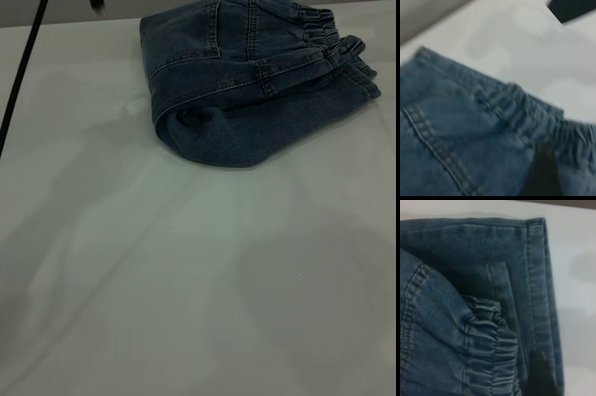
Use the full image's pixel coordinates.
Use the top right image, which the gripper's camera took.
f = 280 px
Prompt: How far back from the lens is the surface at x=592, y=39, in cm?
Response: approximately 43.2 centimeters

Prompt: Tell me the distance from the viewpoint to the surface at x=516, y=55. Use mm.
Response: approximately 374 millimeters

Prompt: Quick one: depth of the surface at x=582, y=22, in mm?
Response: approximately 447 millimeters

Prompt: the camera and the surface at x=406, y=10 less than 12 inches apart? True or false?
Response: false

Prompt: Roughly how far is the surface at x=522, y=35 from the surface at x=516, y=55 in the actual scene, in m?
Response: approximately 0.040 meters

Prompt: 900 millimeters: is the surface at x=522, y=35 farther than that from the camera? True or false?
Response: false

